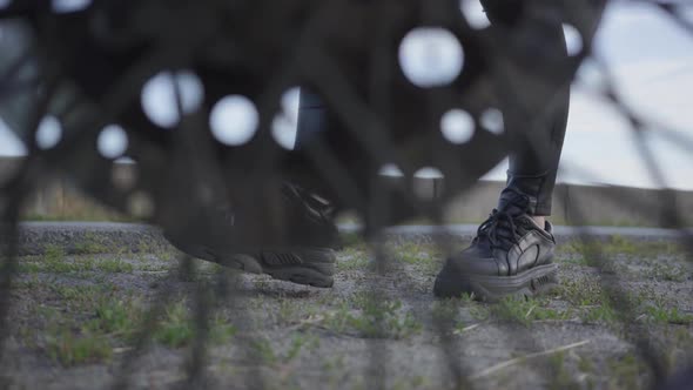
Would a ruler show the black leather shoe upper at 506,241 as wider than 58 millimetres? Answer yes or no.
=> yes
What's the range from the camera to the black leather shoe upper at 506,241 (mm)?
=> 2064 millimetres
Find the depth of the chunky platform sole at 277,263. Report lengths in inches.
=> 78.6 inches
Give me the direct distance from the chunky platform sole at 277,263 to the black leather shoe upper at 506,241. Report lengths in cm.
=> 40.8 centimetres
